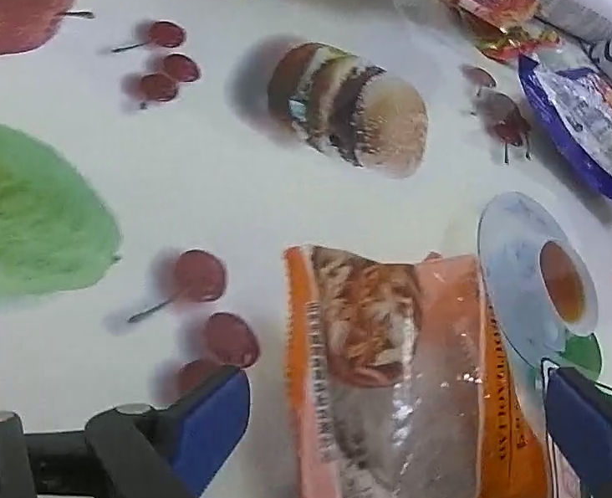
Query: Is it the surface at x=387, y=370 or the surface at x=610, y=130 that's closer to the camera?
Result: the surface at x=387, y=370
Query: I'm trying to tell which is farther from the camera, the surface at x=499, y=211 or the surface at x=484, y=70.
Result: the surface at x=484, y=70
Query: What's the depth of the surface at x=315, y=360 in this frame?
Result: approximately 144 millimetres
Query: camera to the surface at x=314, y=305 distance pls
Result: approximately 151 millimetres
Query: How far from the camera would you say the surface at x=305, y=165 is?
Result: approximately 262 millimetres
